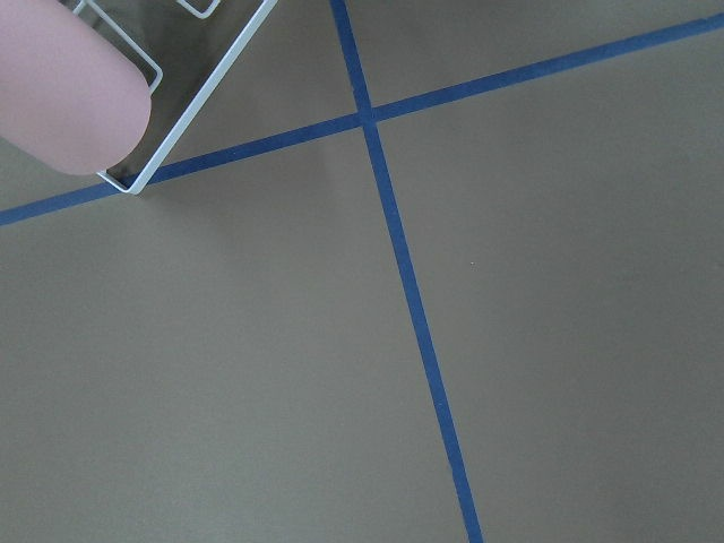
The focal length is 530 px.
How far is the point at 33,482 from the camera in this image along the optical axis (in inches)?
15.09

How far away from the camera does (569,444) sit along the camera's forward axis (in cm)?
36.8

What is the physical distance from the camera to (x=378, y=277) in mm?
366

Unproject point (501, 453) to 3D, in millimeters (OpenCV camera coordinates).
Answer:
(98, 126, 370)

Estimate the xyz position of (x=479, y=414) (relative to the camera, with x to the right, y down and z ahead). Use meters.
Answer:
(0.082, 0.098, 0.369)

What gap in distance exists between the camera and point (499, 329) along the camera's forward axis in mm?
365

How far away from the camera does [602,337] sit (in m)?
0.363

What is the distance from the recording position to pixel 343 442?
0.373 m

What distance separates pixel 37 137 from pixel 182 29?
0.141m

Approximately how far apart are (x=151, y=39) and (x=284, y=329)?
0.720 ft

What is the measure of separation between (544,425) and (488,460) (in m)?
0.047

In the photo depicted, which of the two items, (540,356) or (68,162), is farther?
(540,356)

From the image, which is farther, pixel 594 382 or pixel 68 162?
pixel 594 382

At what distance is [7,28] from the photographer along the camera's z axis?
8.77 inches

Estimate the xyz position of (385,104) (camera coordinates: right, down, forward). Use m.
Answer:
(0.015, -0.116, 0.358)

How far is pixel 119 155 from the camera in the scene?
298 mm

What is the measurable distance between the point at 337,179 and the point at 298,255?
59 millimetres

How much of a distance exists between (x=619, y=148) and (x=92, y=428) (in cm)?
41.8

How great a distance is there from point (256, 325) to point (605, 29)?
0.310 m

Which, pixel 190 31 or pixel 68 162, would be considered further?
pixel 190 31

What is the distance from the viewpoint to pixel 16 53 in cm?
23.0
